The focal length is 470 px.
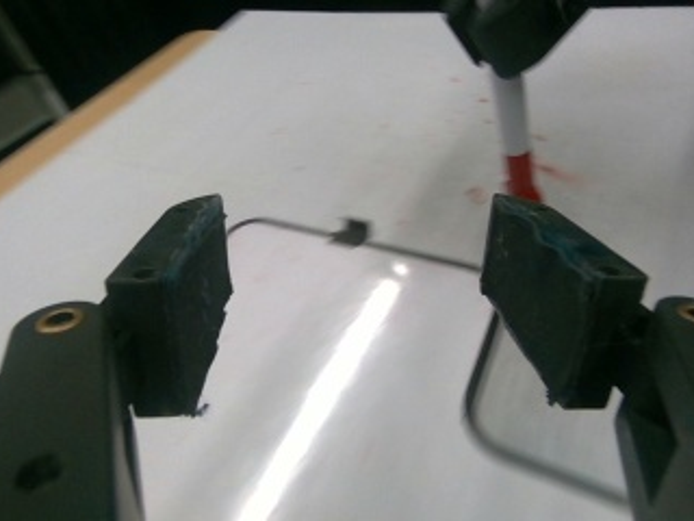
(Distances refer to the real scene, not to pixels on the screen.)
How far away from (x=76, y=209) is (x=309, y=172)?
17.2cm

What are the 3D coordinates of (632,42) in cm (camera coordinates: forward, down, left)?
(36.4, -16.7, -21.7)

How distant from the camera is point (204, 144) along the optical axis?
1.197 ft

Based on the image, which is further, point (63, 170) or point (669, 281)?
point (63, 170)

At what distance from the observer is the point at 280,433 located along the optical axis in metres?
0.190

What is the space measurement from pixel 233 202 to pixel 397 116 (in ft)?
0.446

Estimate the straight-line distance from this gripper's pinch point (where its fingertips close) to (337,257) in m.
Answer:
0.144

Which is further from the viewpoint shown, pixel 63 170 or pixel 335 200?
pixel 63 170

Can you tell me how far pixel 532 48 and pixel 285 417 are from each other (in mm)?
161

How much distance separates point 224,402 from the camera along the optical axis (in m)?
0.204

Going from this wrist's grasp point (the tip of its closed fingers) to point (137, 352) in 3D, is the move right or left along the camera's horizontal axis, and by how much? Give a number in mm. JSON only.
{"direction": "left", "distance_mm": 36}

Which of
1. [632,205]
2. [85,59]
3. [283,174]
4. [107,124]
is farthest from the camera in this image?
[85,59]

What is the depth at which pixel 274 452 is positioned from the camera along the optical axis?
185 mm

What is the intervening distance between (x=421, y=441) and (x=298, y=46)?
0.409 m

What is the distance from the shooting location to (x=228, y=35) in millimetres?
520

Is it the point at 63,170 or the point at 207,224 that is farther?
the point at 63,170

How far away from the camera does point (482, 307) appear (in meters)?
0.216

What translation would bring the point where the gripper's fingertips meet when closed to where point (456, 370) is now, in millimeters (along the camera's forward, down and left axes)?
(89, 50, -44)

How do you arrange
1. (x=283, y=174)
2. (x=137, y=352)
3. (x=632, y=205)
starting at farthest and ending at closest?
1. (x=283, y=174)
2. (x=632, y=205)
3. (x=137, y=352)

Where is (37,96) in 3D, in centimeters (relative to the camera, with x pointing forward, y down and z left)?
(146.8, -52.6, 99.2)

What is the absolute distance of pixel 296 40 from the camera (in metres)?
0.479

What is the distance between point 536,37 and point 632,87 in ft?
0.754

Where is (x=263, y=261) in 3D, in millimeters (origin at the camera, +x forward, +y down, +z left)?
(259, 1, 46)

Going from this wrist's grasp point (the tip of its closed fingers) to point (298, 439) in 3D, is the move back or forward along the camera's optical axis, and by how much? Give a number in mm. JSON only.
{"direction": "forward", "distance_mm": 79}

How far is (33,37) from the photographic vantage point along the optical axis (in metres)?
1.355

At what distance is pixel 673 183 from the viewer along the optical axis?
0.255 m

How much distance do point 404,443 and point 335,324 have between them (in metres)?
0.065
